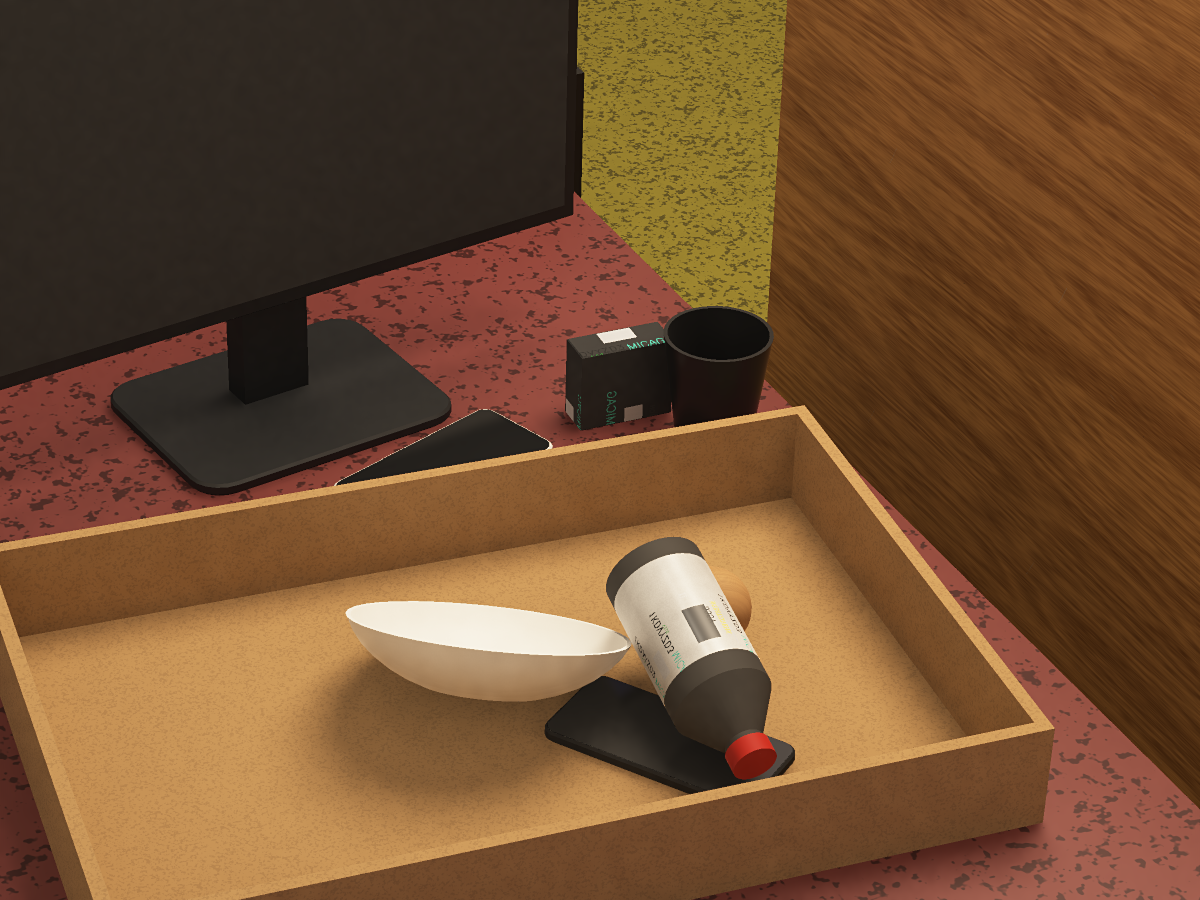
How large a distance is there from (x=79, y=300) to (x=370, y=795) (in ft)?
1.498

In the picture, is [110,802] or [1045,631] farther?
[1045,631]

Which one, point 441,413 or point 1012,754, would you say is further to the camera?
point 441,413

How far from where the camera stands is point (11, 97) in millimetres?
2156

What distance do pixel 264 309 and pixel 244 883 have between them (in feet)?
1.840

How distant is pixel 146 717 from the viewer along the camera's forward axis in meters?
2.097

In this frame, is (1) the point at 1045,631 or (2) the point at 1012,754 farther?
(1) the point at 1045,631

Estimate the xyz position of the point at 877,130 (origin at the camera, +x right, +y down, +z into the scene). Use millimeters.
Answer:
(230, -265, 2660)

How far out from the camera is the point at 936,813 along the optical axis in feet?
6.551

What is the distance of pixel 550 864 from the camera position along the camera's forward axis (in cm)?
190.7

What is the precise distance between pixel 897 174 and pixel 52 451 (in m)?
0.742

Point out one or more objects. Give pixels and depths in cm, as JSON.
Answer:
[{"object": "box", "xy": [617, 376], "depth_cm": 239.9}, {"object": "phone", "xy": [646, 738], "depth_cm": 207.9}]

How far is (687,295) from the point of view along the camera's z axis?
4.190m

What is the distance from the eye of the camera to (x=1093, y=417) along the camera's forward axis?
2454 mm

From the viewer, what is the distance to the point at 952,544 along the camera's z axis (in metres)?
2.701

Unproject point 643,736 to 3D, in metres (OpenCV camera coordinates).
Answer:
(0.028, 0.186, 2.080)

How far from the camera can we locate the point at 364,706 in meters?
2.113

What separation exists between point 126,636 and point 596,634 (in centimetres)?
31.9
